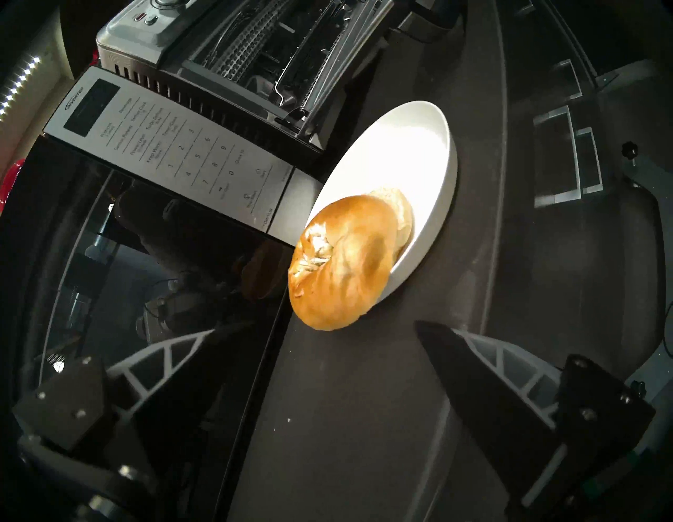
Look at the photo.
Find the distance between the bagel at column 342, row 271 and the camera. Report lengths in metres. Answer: I'd say 0.133 metres.
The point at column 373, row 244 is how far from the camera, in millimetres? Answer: It's about 133 millimetres away.
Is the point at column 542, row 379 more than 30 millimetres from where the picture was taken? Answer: Yes.
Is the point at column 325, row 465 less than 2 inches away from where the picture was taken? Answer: No.
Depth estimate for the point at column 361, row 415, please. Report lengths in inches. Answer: The camera is 5.5 inches from the point at column 361, row 415.
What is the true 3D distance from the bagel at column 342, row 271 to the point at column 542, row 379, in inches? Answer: Just about 3.7 inches.
